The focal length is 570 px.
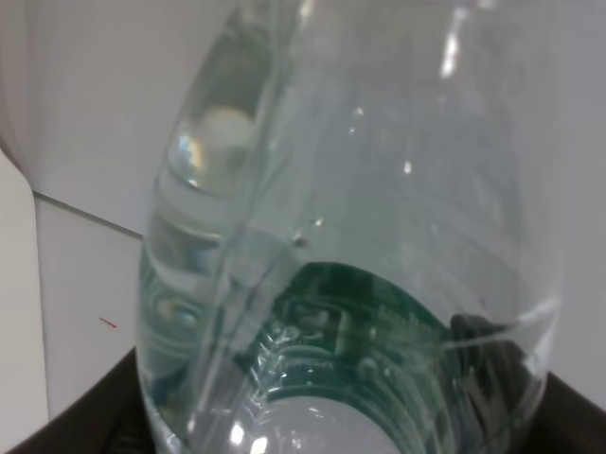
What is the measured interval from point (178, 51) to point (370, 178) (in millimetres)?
103

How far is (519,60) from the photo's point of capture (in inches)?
8.32

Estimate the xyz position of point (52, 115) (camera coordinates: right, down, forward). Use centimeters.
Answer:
(-12.2, -5.6, 28.3)

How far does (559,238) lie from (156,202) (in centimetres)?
19.2

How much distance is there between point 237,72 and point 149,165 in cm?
7.4

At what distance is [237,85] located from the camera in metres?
0.252

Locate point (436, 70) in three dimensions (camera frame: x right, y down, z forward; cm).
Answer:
(5.3, -6.2, 22.2)

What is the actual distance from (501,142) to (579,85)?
3.4cm

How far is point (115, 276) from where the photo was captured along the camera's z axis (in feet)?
1.096

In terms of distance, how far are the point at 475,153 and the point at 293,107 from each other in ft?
0.263

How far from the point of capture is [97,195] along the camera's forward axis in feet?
1.009

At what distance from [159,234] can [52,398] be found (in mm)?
183

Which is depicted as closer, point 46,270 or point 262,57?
point 262,57

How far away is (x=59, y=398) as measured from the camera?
40.2cm

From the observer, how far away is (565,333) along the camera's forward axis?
0.856 ft

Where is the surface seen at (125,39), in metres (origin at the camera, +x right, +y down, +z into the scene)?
(-0.079, -0.086, 0.260)

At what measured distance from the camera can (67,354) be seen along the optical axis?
0.377 meters

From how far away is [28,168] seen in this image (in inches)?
11.48

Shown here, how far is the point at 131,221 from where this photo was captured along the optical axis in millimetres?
311

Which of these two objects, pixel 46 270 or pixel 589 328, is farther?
pixel 46 270
